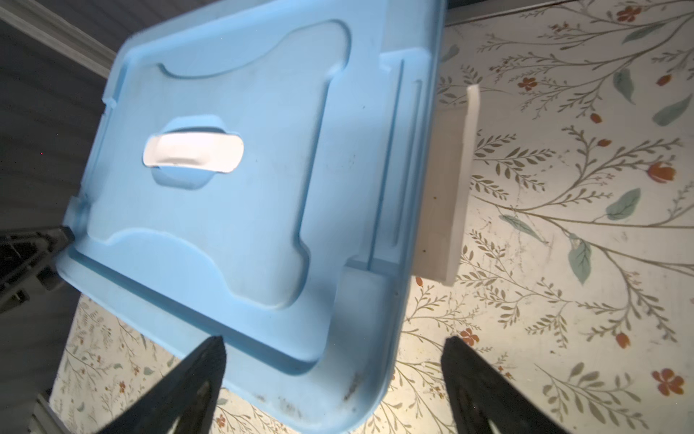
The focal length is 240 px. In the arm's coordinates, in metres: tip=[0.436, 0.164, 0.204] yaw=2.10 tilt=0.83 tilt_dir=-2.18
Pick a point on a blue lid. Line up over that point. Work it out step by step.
Blue lid: at (242, 250)
Going straight down, the gripper lands at: (340, 345)
Error right in the image ~ -0.060 m
Error up in the image ~ 0.041 m
Image right, in the arm's axes = (cos(yaw), sin(yaw)) = (cos(2.10), sin(2.10)) = (-0.505, 0.863)
Image up, in the arm's axes = (-sin(yaw), cos(yaw)) = (-0.863, -0.505)
Move = error right * image right + error up * image up = -0.060 * (-0.505, 0.863) + 0.041 * (-0.863, -0.505) = (-0.005, -0.072) m
Goal = tip + move = (0.436, 0.164) + (-0.005, -0.072) = (0.431, 0.092) m
Length of the move = sqrt((-0.005)**2 + (-0.072)**2) = 0.072 m
Lined up before the move (within 0.02 m)? 0.072 >= 0.02, so no
